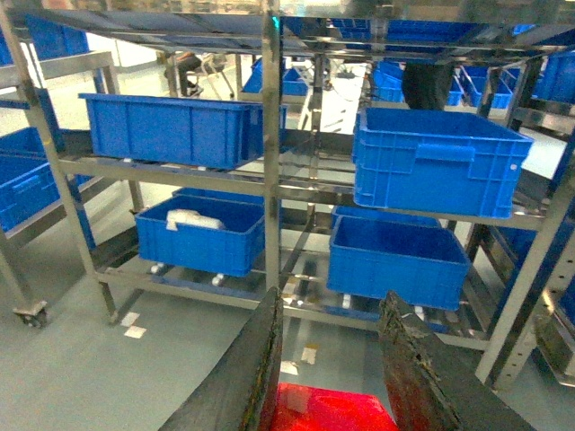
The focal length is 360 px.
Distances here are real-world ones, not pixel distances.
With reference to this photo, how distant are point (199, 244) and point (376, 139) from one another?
75.3 centimetres

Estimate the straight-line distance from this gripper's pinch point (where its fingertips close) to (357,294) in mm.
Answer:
1120

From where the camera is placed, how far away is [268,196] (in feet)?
3.088

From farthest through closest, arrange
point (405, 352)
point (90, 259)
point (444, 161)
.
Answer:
1. point (90, 259)
2. point (444, 161)
3. point (405, 352)

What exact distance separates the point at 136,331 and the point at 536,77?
5.621 ft

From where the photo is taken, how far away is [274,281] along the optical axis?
1082 millimetres

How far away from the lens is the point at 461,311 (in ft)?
3.987

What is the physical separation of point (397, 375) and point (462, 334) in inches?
44.29

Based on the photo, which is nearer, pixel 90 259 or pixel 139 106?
pixel 139 106

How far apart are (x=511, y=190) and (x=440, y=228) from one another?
661mm

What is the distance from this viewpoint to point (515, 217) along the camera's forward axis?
0.815 metres

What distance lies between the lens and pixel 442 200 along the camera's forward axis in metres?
0.740

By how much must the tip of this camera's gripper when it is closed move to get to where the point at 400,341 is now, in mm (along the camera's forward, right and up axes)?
(-20, 15, -3)

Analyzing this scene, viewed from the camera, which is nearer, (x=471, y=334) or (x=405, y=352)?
(x=405, y=352)

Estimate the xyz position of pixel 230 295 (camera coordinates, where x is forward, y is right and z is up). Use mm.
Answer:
(1182, -203, -234)

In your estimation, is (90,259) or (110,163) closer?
(110,163)

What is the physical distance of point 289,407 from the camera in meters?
0.088

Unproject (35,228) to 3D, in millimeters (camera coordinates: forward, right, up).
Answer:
(1301, -927, -15)

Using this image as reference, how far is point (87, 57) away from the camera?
4.771 ft

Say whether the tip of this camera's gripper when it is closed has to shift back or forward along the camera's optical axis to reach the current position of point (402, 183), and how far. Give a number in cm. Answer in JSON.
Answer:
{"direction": "forward", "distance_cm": 63.5}

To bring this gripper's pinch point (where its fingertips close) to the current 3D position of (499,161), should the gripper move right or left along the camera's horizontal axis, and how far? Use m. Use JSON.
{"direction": "right", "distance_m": 0.388}

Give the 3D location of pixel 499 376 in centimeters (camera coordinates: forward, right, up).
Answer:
(115.0, 66.1, -48.8)

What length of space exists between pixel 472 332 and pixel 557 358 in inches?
8.08

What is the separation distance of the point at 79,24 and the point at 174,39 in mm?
273

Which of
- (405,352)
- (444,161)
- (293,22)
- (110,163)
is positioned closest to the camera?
(405,352)

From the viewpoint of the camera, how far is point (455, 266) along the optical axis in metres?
1.073

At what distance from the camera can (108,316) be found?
1362mm
